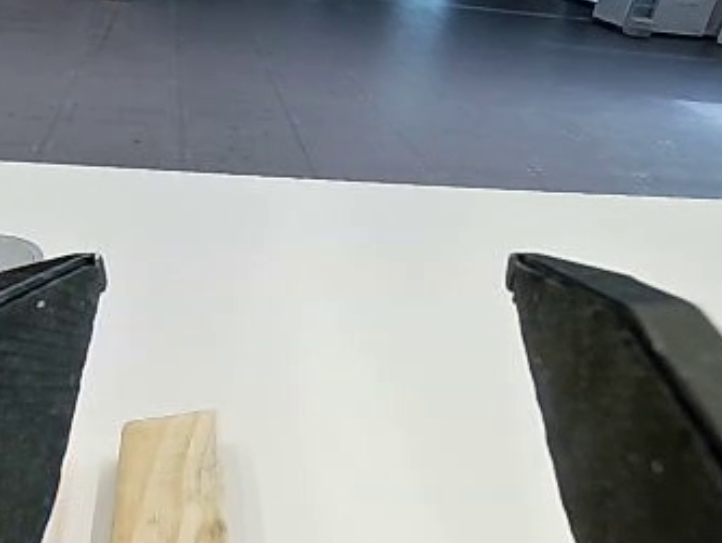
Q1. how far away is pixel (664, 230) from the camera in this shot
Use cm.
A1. 52.4

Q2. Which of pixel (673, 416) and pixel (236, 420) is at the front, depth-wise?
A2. pixel (673, 416)

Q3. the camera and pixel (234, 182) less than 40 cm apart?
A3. nope

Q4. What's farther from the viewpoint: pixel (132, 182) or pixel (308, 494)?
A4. pixel (132, 182)

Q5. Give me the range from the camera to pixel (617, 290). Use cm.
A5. 8.0

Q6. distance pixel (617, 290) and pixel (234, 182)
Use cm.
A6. 42.1

